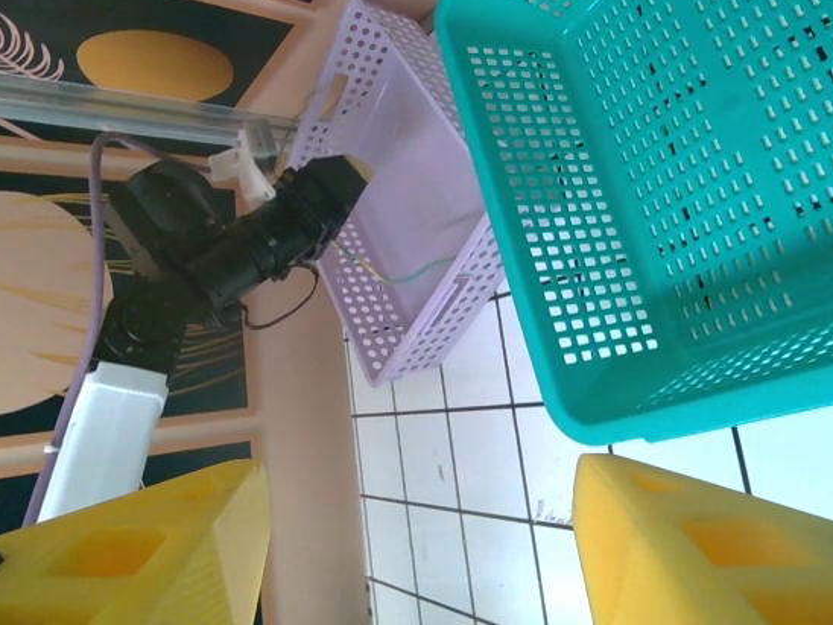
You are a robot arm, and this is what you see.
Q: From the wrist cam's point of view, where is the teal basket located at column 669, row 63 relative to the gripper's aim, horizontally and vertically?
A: 0.18m to the right; 0.01m up
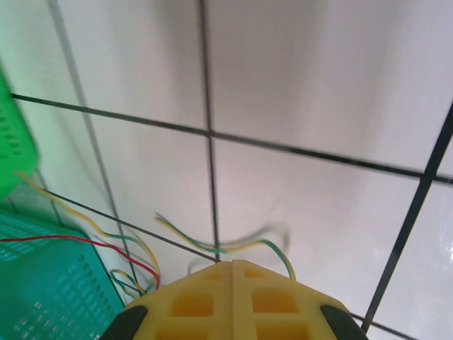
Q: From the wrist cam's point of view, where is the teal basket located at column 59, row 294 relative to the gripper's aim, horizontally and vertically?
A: 0.15m to the left; 0.13m down
